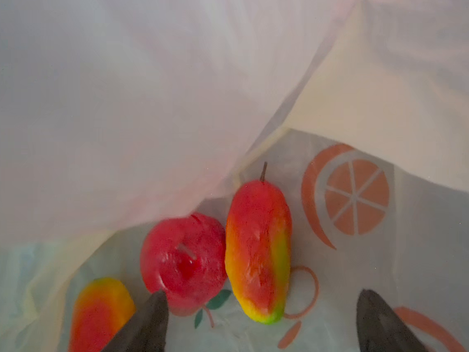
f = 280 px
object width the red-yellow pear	44 mm
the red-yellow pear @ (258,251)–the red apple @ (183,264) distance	57 mm
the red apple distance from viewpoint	195 mm
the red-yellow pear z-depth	180 mm
